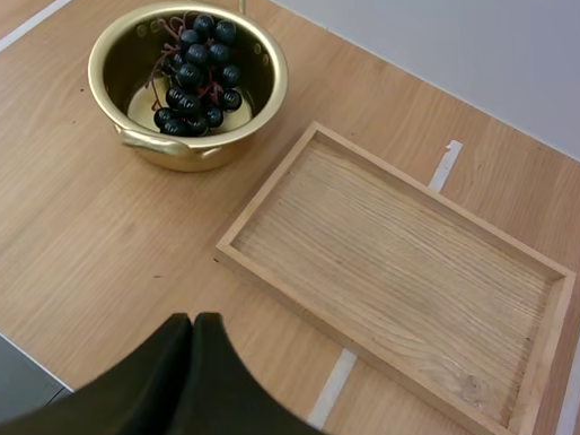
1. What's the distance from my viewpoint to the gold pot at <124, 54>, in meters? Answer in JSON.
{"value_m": 0.398}
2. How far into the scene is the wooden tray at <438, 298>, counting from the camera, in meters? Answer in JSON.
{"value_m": 0.360}
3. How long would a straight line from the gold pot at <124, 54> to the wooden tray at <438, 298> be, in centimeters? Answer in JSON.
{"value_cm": 34.7}
